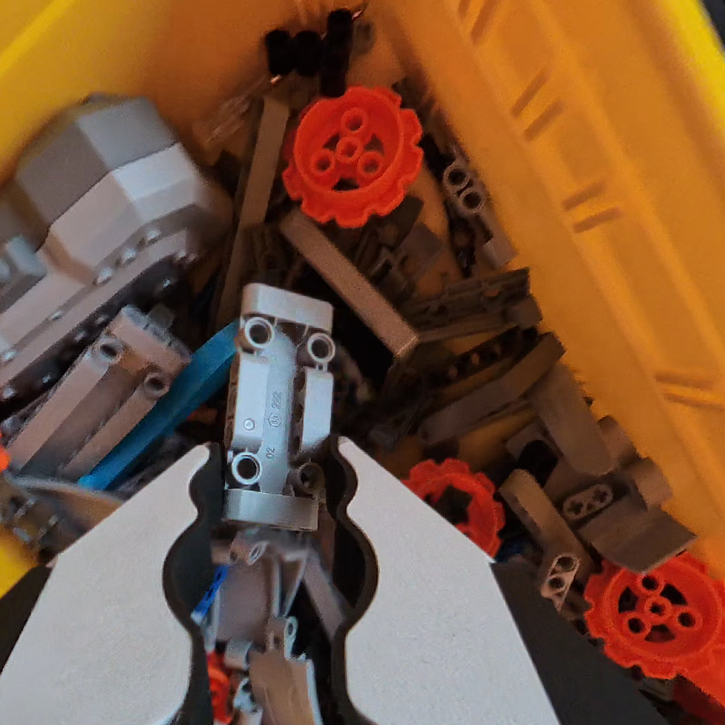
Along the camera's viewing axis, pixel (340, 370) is 18 centimeters out.
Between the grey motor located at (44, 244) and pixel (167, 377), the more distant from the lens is pixel (167, 377).
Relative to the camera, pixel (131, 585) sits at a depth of 8 centimeters.
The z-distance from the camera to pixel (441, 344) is 21 centimeters.
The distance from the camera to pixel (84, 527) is 18 centimeters.
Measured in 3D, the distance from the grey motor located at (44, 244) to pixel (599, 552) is 18 centimeters.
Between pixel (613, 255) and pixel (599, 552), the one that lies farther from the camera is pixel (599, 552).
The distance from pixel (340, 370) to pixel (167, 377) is 5 centimeters.
